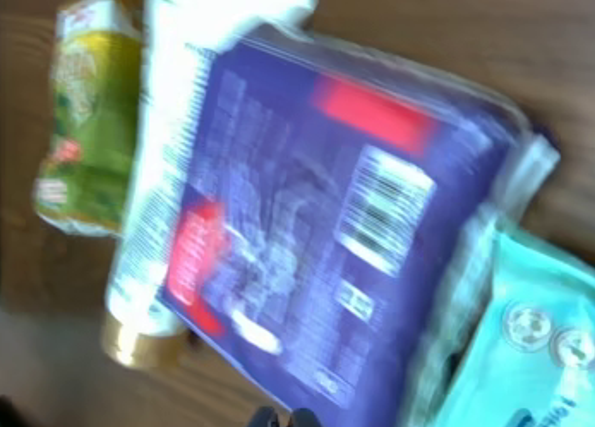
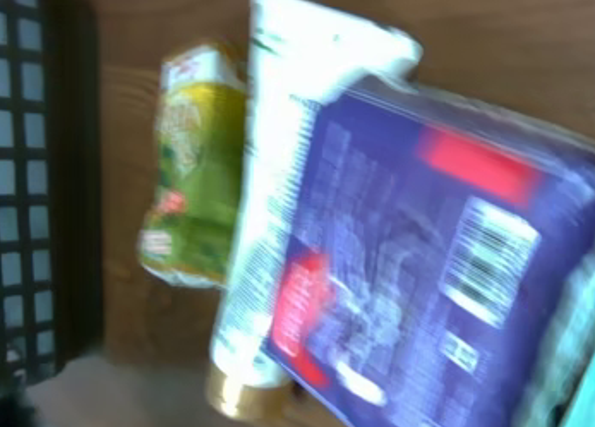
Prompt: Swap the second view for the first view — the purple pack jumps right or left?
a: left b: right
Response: a: left

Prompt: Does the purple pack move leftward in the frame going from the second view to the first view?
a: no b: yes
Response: b: yes

